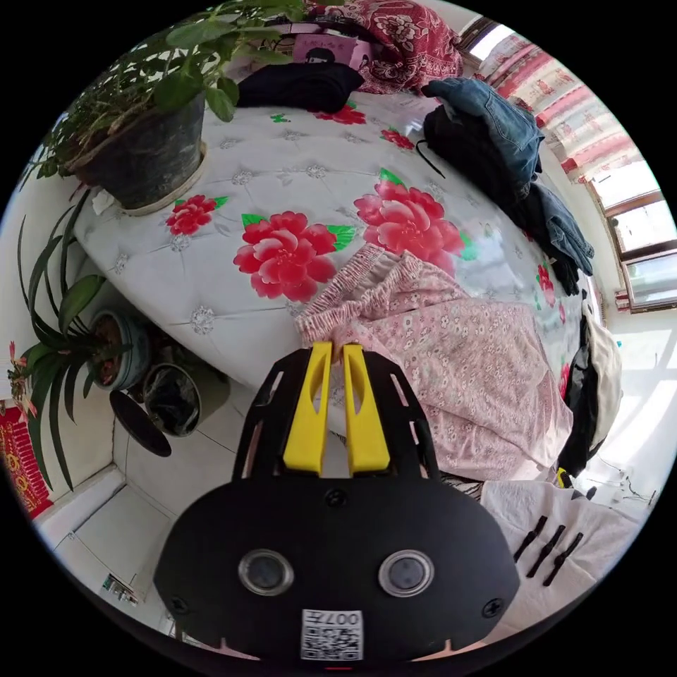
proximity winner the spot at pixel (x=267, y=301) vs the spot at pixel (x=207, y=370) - the spot at pixel (x=267, y=301)
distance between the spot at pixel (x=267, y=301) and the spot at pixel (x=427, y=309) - 18.1 cm
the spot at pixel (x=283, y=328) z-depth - 21.2 cm
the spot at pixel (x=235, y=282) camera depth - 20.2 cm
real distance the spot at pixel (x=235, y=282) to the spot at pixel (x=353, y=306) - 13.7 cm
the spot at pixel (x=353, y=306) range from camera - 18.1 cm
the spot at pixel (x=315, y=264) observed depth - 22.7 cm
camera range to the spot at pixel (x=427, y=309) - 21.3 cm
